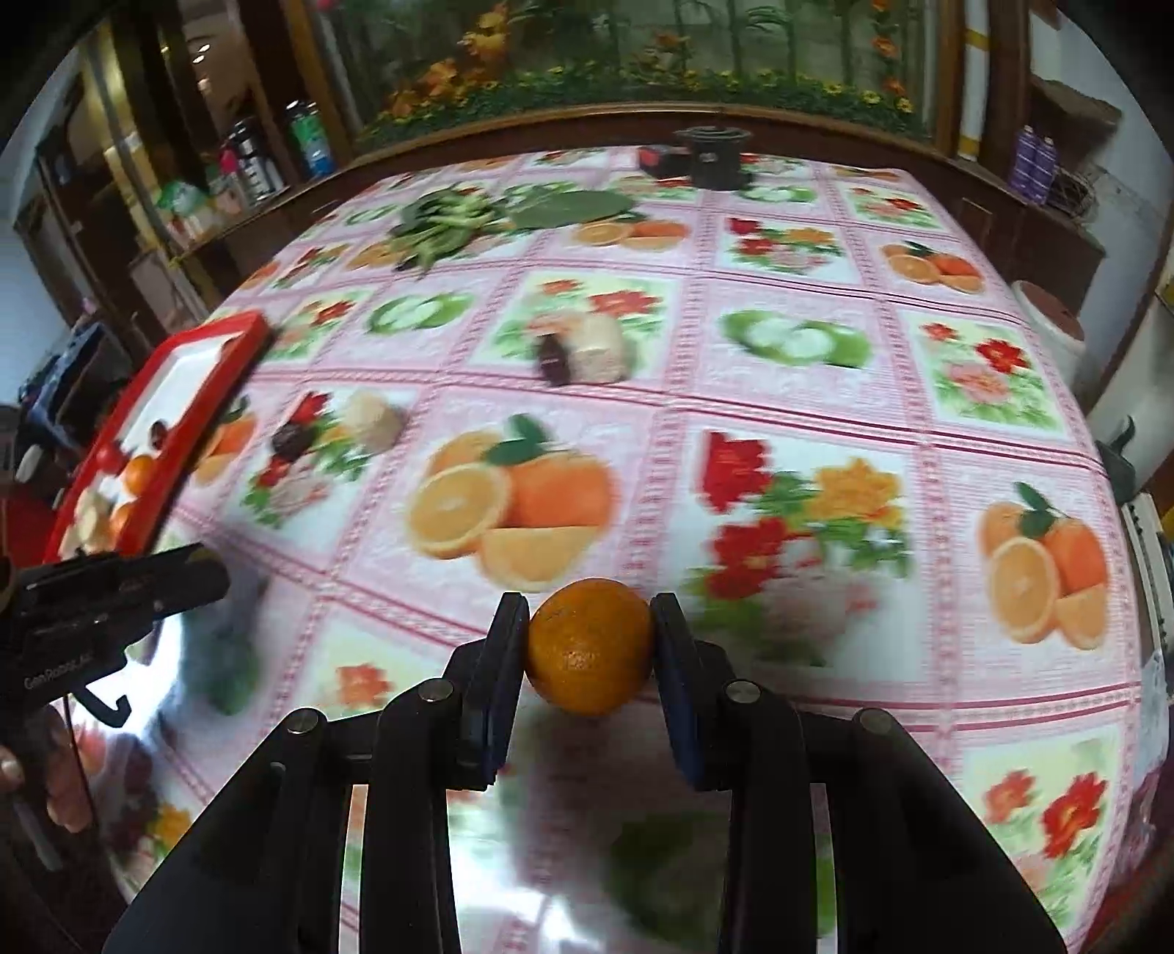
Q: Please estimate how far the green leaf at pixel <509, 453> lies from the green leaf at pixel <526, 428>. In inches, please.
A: They're about 0.6 inches apart.
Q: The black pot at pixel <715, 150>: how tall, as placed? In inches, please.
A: I'd say 2.3 inches.
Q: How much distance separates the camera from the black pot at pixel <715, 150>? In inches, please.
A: The camera is 12.5 inches from the black pot at pixel <715, 150>.
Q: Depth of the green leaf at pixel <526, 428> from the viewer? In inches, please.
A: Depth: 7.9 inches.
